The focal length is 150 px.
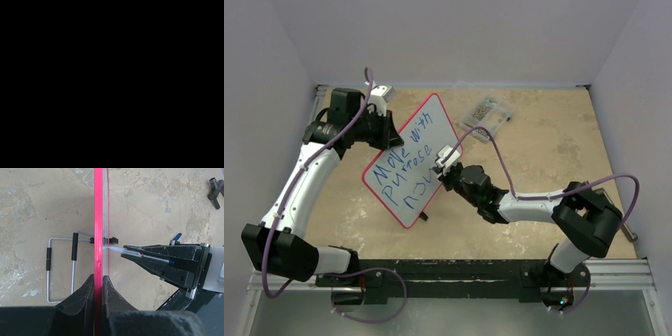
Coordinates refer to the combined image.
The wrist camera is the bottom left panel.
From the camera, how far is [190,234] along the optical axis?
53.8 cm

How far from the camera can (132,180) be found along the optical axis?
1.461 feet

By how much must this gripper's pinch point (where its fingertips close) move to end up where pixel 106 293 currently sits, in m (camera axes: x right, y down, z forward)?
(0.008, 0.001, -0.052)

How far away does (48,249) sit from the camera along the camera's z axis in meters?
0.342

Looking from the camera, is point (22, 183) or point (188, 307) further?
point (188, 307)

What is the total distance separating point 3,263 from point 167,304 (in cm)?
46.6

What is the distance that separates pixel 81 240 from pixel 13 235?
150mm

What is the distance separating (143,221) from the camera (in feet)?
1.504

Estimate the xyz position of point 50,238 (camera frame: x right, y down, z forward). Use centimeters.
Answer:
(-14.4, -3.1, 34.6)

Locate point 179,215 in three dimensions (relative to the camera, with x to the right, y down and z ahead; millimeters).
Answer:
(230, -124, 519)

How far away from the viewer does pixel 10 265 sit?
314 millimetres

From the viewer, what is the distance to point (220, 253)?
19.5 cm

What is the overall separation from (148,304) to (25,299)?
0.334 meters

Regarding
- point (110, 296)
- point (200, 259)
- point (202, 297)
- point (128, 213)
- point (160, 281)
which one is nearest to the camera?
point (110, 296)

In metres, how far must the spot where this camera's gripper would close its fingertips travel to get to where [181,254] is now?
0.133

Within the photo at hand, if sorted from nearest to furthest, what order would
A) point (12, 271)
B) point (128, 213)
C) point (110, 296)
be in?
point (110, 296), point (12, 271), point (128, 213)

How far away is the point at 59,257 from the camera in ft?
1.167

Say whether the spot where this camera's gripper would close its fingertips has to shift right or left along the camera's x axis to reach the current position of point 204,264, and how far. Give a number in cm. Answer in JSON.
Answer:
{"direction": "right", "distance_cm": 13.7}

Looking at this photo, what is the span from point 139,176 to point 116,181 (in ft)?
0.270

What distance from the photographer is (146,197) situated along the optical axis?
0.465 meters

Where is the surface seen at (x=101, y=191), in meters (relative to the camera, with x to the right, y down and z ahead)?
(-0.008, -0.045, 0.112)

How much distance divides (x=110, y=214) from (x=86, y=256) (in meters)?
0.133

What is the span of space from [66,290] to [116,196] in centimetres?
28.4

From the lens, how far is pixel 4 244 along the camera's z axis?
12.20 inches

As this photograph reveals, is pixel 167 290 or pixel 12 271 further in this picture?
pixel 167 290

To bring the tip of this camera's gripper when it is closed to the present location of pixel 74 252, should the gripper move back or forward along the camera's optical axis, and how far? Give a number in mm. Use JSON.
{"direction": "forward", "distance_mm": 217}
